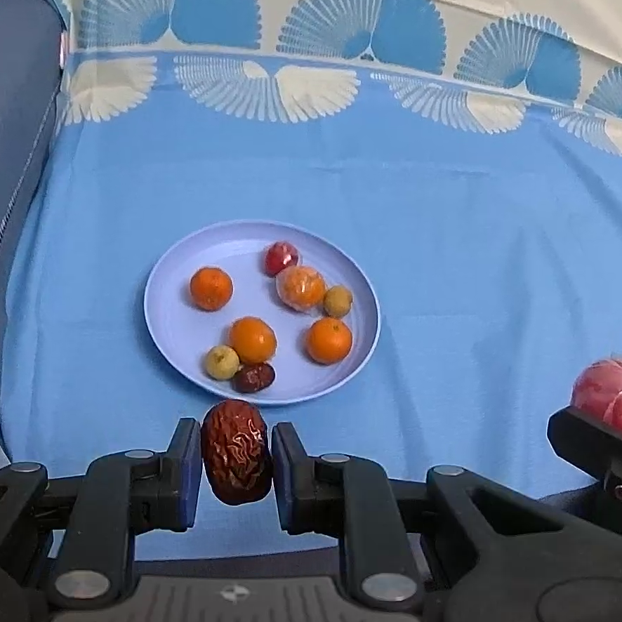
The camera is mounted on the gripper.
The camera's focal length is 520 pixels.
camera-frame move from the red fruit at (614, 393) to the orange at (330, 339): 4.9 centimetres left, 0.2 centimetres up and 27.5 centimetres forward
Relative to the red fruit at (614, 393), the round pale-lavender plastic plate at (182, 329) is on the left in the image.
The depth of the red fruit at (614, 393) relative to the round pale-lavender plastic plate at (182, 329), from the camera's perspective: closer.
